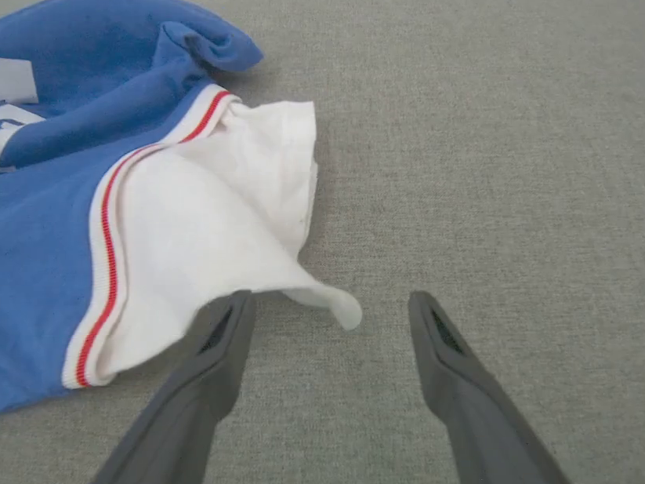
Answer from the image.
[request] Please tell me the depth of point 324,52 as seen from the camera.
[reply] 0.255 m.
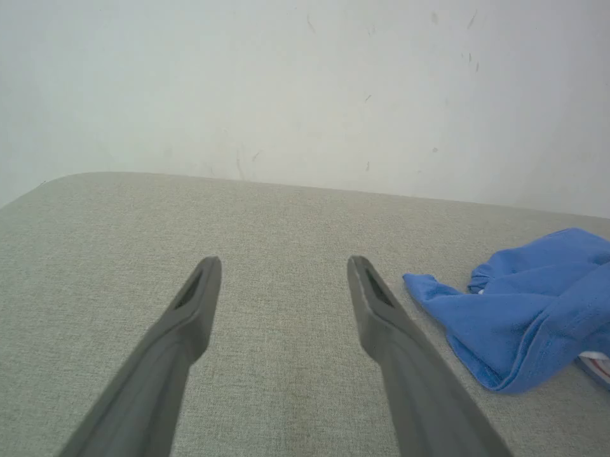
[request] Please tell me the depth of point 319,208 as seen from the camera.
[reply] 0.416 m.
